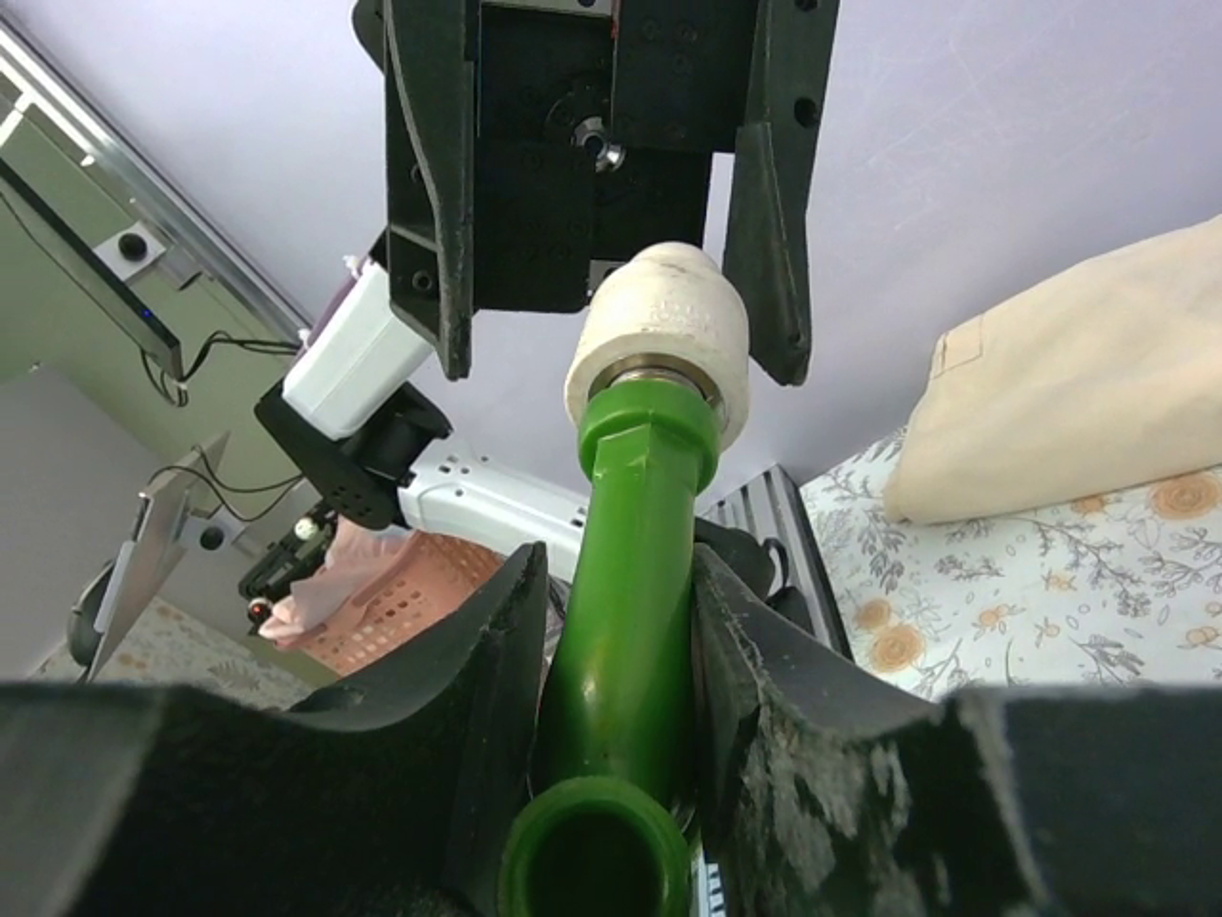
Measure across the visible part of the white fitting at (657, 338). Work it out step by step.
Physical size ≈ 3.4 cm
Edge pixels: (584, 326), (746, 354)
Size in pixels = √((746 − 584)² + (354 − 326)²) = 164 px
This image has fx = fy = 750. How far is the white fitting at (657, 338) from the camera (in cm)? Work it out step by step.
Depth = focal length × physical size / size in pixels = 750 × 3.4 / 164 = 15.5 cm
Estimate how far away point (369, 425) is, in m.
0.52
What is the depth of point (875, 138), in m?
0.65
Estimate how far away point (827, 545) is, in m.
0.65
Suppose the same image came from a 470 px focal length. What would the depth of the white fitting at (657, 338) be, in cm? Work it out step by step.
Depth = focal length × physical size / size in pixels = 470 × 3.4 / 164 = 9.7 cm
